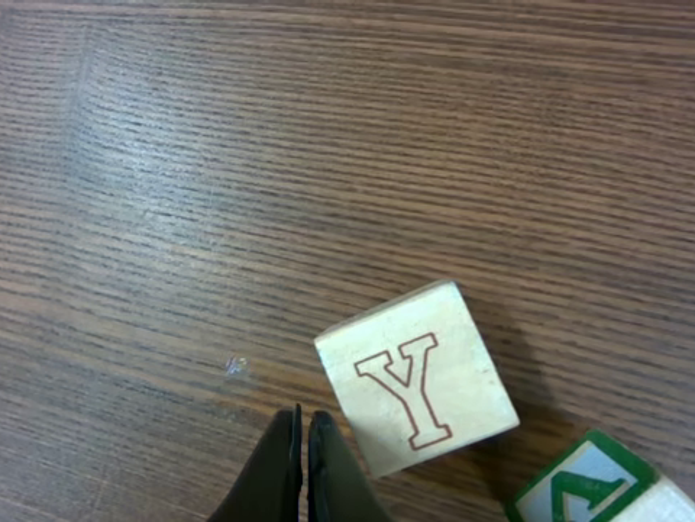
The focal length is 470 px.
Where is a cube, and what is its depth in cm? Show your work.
Location: (410, 369)
Endpoints: (382, 304), (447, 451)
Size in pixels = sqrt((447 - 382)**2 + (451 - 304)**2) = 161 px
Real size ~ 3.0 cm
Depth = focal length * real size / size in pixels = 470 * 3.0 / 161 = 8.8 cm
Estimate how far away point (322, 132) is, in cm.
12.7
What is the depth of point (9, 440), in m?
0.140
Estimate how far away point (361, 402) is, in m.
0.092
